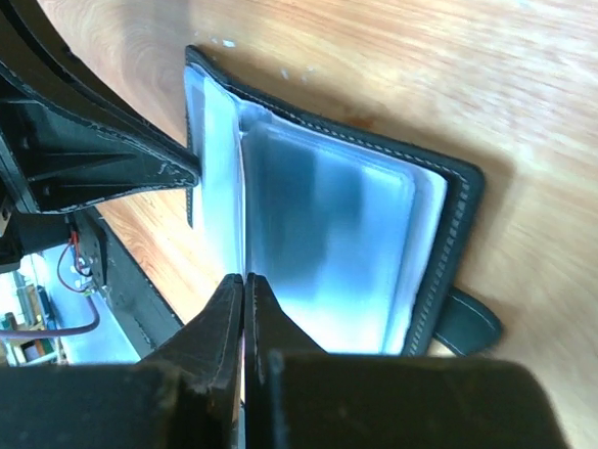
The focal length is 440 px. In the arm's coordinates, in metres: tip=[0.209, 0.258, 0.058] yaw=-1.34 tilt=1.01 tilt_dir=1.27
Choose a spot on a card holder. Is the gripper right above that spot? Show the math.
Card holder: pixel (332, 209)
Going straight down, the gripper lands at: (307, 251)
Offset right in the picture ≈ 0.011 m
Offset up in the picture ≈ 0.022 m
Picture right, in the arm's axes = (cos(yaw), sin(yaw)) = (cos(-1.34), sin(-1.34)) = (0.229, -0.973)
Picture up, in the arm's axes = (-sin(yaw), cos(yaw)) = (0.973, 0.229)
Move = offset right · picture right + offset up · picture up = 0.011 · (0.229, -0.973) + 0.022 · (0.973, 0.229) = (0.024, -0.006) m
Goal = tip + move = (0.209, 0.258) + (0.024, -0.006) = (0.233, 0.252) m
Length of the move = √(0.024² + (-0.006)²) = 0.025 m
Lined up (within 0.02 m)? 0.025 ≥ 0.02, so no
